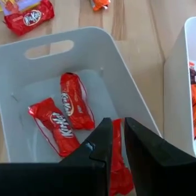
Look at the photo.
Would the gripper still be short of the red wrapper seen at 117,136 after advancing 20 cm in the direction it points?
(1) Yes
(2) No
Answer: (2)
